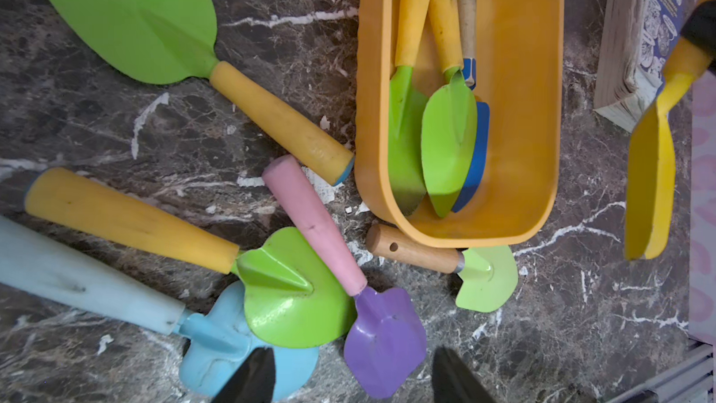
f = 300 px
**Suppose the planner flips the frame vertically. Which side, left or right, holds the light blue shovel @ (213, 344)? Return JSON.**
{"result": "left"}

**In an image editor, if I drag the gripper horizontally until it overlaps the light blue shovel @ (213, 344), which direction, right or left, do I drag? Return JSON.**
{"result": "left"}

